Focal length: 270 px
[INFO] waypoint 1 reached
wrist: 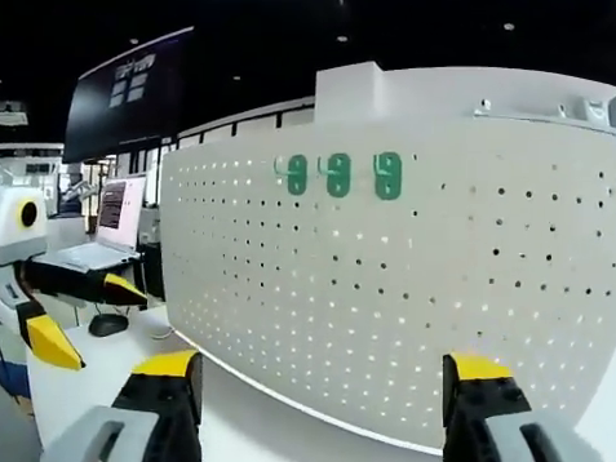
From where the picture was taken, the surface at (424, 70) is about 234.3 cm away.
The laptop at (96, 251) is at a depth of 70.9 cm.
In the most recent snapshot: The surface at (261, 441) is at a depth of 26.0 cm.
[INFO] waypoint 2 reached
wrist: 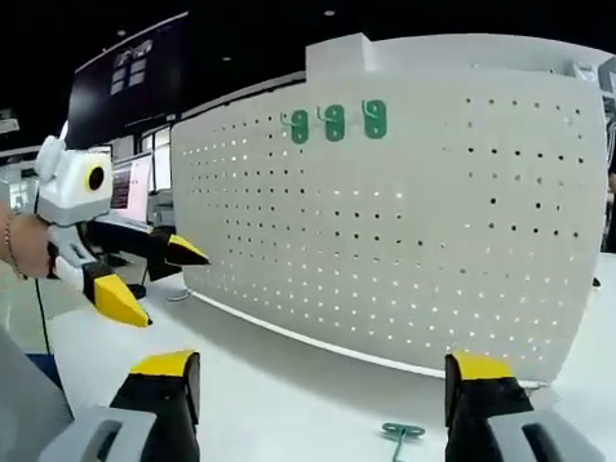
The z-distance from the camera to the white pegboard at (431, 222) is 27.1 cm.
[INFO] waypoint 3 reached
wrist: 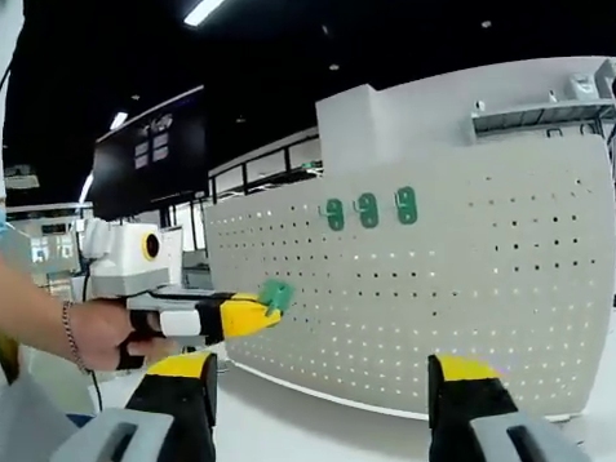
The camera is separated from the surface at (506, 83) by 187.3 cm.
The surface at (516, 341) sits 23.6 cm from the camera.
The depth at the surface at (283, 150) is 418.5 cm.
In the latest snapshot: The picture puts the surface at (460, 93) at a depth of 221.9 cm.
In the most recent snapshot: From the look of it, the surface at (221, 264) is 56.2 cm from the camera.
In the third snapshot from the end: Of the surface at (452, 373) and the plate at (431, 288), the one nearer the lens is the surface at (452, 373).
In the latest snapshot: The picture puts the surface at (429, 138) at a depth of 250.7 cm.
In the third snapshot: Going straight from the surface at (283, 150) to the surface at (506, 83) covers 330.3 cm.
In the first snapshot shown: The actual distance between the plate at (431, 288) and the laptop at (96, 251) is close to 95.2 cm.
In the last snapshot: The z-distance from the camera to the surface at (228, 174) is 521.7 cm.
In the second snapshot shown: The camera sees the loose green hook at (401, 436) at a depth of 20.4 cm.
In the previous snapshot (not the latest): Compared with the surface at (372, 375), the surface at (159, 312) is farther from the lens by 16.6 cm.
